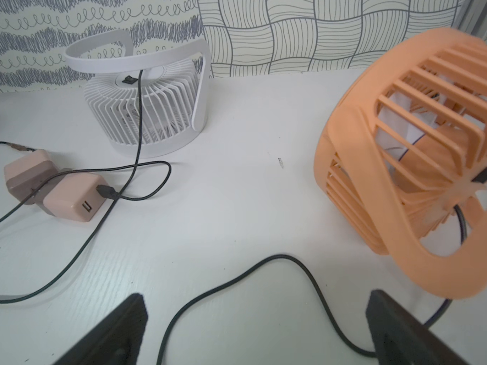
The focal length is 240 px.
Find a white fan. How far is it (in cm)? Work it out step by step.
Location: (173, 88)
Opposite edges: (85, 90), (205, 98)
Size in the image = sqrt((205 - 85)^2 + (98 - 90)^2) = 120 px
True size ≈ 13.8 cm
Depth = focal length * true size / size in the image = 240 * 13.8 / 120 = 27.6 cm
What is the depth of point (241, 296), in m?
0.18
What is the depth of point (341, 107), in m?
0.13
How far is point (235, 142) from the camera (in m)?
0.29
